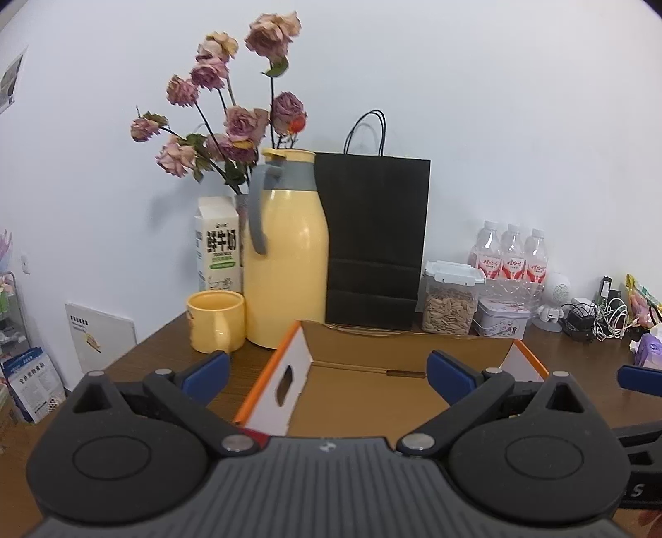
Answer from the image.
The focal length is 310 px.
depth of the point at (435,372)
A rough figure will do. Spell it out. thirteen centimetres
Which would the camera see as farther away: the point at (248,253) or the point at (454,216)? the point at (454,216)
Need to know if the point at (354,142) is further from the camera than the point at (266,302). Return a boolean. true
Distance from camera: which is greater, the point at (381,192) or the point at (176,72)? the point at (176,72)
